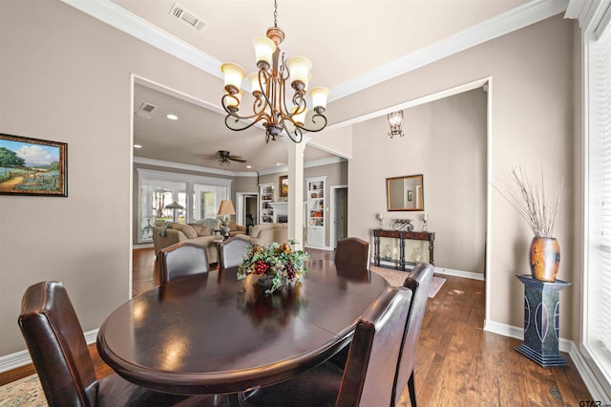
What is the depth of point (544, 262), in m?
1.84
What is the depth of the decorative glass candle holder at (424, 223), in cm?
466.8
